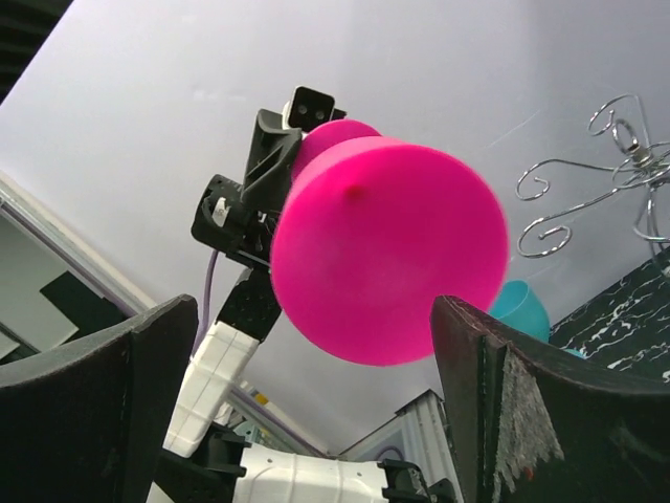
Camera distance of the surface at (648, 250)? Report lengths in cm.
70.7 centimetres or so.

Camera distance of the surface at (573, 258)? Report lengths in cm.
73.6 centimetres or so.

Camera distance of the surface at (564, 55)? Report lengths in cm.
62.6 centimetres or so.

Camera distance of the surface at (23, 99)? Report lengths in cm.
69.7 centimetres or so.

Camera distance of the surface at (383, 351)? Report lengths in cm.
15.5 centimetres or so.

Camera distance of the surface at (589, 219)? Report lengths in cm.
71.1 centimetres or so.

